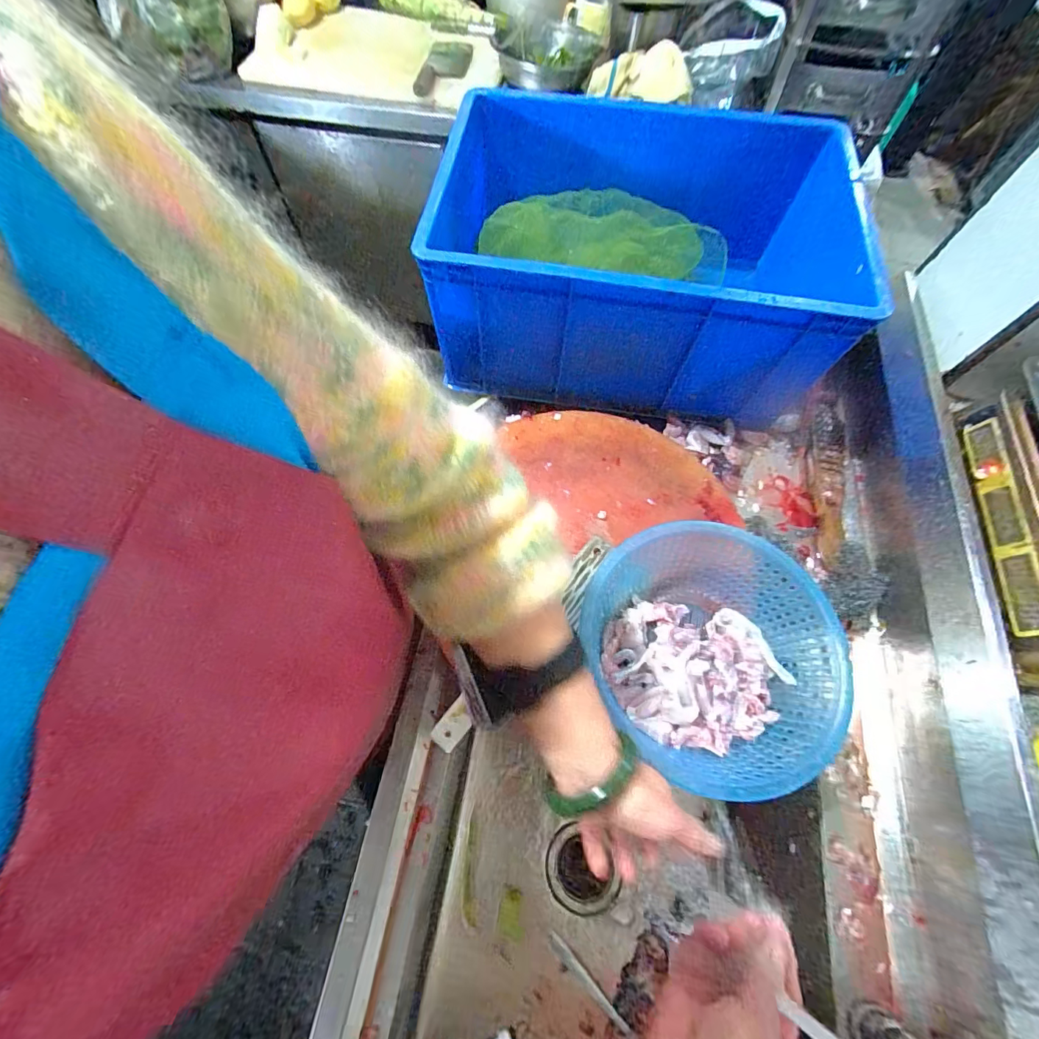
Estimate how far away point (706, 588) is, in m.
0.42
